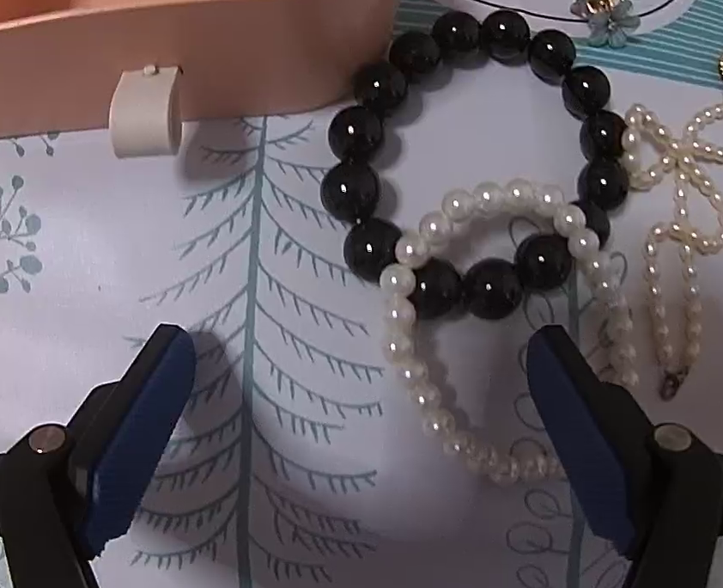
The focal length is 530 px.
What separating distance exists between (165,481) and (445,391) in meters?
0.073

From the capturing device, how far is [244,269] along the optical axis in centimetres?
13.1

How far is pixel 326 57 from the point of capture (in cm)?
11.8

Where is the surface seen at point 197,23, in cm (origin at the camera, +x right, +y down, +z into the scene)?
(-3.5, -5.5, 9.6)

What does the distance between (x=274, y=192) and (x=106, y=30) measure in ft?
0.196

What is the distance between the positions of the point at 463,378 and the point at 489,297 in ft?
0.073

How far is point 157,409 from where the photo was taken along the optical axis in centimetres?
9.7

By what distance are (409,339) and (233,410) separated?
46mm

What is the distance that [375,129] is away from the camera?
128 millimetres

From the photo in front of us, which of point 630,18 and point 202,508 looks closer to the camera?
point 202,508

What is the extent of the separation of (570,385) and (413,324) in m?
0.044

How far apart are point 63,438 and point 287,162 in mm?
90

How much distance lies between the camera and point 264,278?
0.431ft

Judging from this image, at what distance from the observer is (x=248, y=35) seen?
4.04 inches

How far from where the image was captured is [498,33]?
13.7 cm

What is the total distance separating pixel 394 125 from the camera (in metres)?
0.141

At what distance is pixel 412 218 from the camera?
13.6 cm

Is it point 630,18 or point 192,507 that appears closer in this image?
point 192,507

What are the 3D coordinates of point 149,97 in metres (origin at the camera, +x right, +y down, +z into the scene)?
(-0.047, -0.042, 0.104)

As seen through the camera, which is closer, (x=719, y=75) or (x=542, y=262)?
(x=542, y=262)

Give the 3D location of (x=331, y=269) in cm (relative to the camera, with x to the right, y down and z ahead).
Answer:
(-0.7, -0.6, 13.3)
